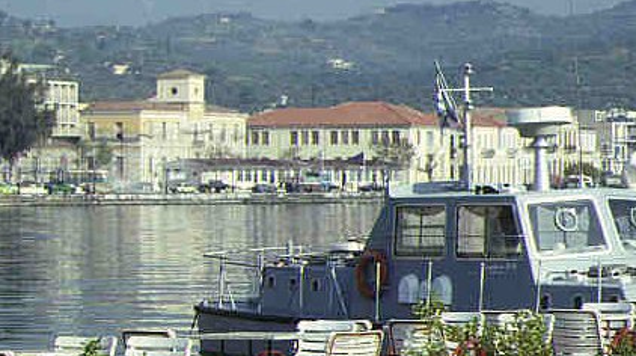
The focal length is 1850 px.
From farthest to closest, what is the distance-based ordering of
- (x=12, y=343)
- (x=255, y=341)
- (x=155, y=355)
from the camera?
1. (x=12, y=343)
2. (x=255, y=341)
3. (x=155, y=355)

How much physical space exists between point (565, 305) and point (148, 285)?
137ft

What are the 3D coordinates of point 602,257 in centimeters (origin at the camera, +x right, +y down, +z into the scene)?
(348, 97, 2281)

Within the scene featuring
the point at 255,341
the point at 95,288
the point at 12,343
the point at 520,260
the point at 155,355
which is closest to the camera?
the point at 155,355

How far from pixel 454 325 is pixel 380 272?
870cm

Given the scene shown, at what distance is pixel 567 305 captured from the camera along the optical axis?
21605mm

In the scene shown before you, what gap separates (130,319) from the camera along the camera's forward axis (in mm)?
48291

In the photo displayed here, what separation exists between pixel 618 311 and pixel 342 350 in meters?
4.49

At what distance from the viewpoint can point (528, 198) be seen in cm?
2232

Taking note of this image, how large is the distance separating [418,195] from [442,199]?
14.7 inches

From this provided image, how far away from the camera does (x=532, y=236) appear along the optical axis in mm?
22419

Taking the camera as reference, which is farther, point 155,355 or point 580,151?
point 580,151

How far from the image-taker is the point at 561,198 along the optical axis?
2261cm

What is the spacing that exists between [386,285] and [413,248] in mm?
624

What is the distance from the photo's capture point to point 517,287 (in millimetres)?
22253

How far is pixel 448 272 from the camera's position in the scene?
22856 millimetres

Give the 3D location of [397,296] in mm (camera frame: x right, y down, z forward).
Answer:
(996, 1492, 23359)

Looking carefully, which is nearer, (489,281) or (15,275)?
(489,281)

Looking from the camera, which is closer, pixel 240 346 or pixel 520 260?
pixel 520 260

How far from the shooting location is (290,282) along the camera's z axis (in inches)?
1023

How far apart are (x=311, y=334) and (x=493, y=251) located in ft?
28.2

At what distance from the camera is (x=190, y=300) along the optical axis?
54449 mm

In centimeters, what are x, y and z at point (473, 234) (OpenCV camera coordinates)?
(191, 69, 2271)
